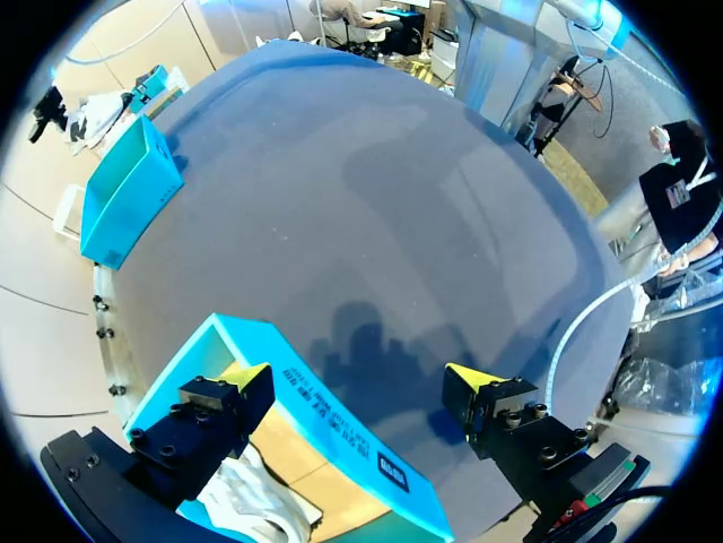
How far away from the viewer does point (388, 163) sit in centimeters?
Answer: Approximately 39.6 centimeters.
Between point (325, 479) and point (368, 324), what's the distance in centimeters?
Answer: approx 26.1 centimeters
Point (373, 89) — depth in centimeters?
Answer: About 46.2 centimeters from the camera.
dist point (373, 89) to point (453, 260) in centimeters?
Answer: 46.8 centimeters or so.
